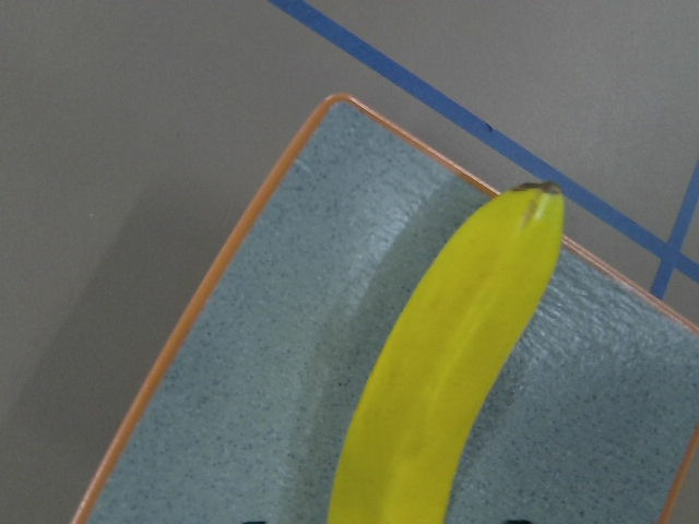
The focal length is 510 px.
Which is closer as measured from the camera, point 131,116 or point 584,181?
point 131,116

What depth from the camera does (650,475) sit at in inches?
8.48

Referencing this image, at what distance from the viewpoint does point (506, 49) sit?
0.892 feet

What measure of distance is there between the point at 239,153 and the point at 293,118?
3.1 centimetres

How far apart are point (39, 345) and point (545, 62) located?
284 millimetres

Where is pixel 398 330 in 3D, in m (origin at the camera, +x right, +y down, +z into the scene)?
(0.017, 0.023, 0.177)

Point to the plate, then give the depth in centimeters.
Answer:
[262,360], 18.1 centimeters

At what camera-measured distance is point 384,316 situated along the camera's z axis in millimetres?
201

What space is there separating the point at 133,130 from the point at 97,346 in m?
0.09

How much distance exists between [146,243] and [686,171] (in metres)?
0.30

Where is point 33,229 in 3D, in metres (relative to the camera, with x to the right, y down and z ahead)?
(-0.130, -0.014, 0.208)

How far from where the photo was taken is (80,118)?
0.21 metres

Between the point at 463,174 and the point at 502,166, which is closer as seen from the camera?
the point at 463,174

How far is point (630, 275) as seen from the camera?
0.945ft

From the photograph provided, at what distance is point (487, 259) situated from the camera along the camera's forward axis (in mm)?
172

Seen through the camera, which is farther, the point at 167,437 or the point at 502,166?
the point at 502,166

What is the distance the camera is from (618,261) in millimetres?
286

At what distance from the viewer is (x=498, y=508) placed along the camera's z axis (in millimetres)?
214
